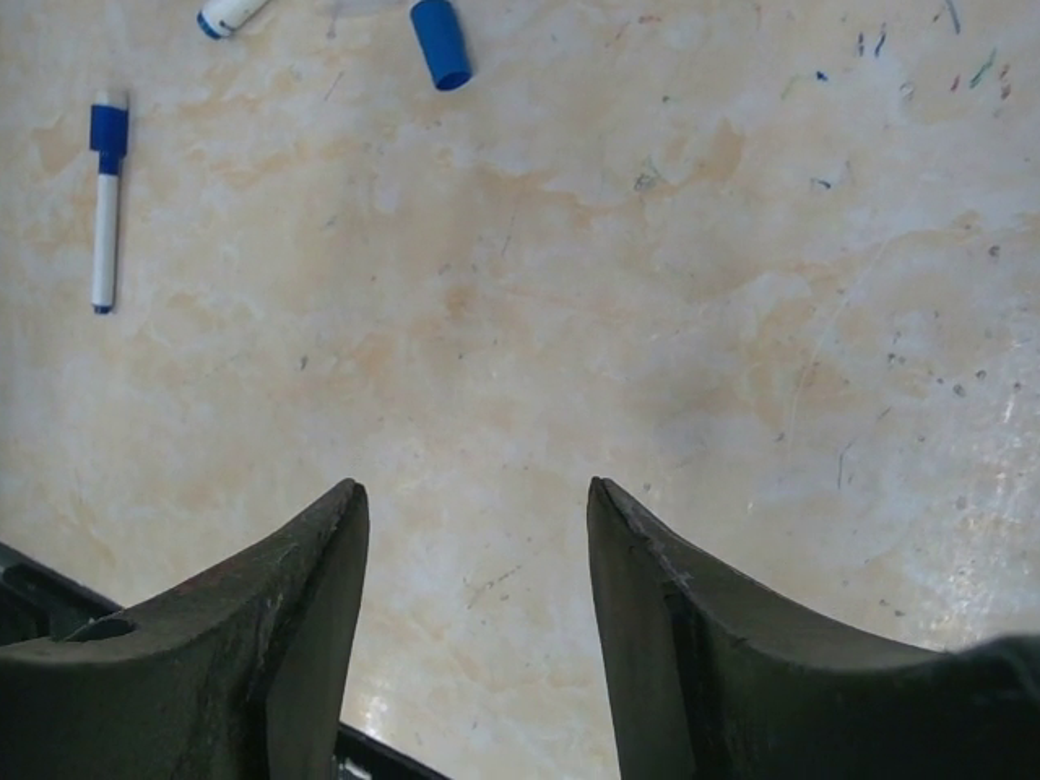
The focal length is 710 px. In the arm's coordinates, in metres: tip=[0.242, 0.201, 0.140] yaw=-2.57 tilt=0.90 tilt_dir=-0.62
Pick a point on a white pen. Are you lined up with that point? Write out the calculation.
White pen: pixel (109, 104)
Going straight down, the gripper lands at: (623, 435)
Error right in the picture ≈ -0.260 m
Error up in the picture ≈ 0.156 m
Picture right, in the arm's axes = (cos(yaw), sin(yaw)) = (cos(-2.57), sin(-2.57)) = (-0.841, -0.541)
Picture up, in the arm's axes = (-sin(yaw), cos(yaw)) = (0.541, -0.841)
Move = error right × picture right + error up × picture up = -0.260 × (-0.841, -0.541) + 0.156 × (0.541, -0.841) = (0.303, 0.009) m
Goal = tip + move = (0.242, 0.201) + (0.303, 0.009) = (0.545, 0.210) m
Distance to move = √(0.303² + 0.009²) = 0.303 m
Lined up (within 0.02 m)? 0.303 ≥ 0.02, so no
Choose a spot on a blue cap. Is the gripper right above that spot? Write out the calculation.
Blue cap: pixel (441, 57)
Going straight down, the gripper lands at: (623, 435)
Error right in the picture ≈ -0.066 m
Error up in the picture ≈ 0.143 m
Picture right, in the arm's axes = (cos(yaw), sin(yaw)) = (cos(-2.57), sin(-2.57)) = (-0.841, -0.541)
Picture up, in the arm's axes = (-sin(yaw), cos(yaw)) = (0.541, -0.841)
Move = error right × picture right + error up × picture up = -0.066 × (-0.841, -0.541) + 0.143 × (0.541, -0.841) = (0.133, -0.085) m
Goal = tip + move = (0.242, 0.201) + (0.133, -0.085) = (0.375, 0.116) m
Distance to move = √(0.133² + (-0.085)²) = 0.158 m
Lined up (within 0.02 m)? 0.158 ≥ 0.02, so no
